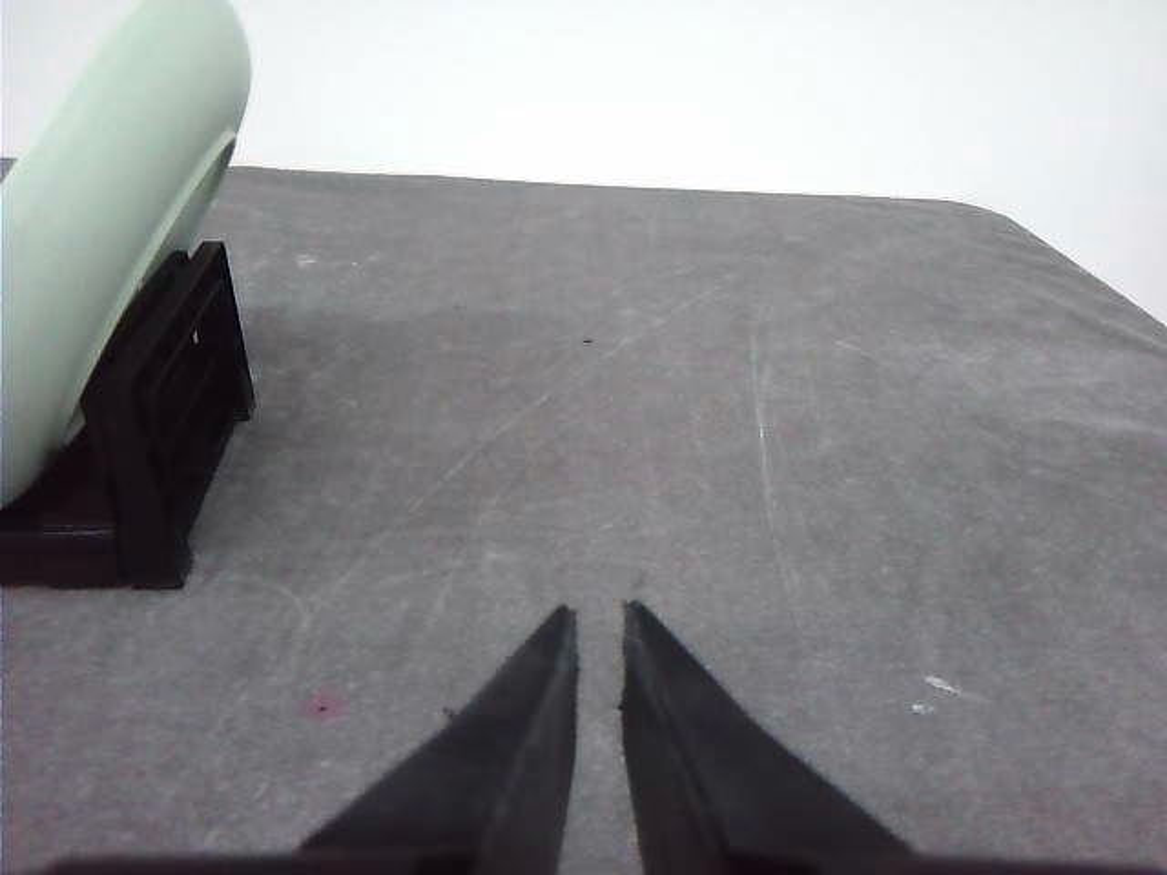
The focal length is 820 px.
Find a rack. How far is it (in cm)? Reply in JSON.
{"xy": [155, 420], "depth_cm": 26.1}
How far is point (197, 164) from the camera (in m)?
0.237
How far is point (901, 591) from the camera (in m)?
0.304
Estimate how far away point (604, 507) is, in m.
0.333
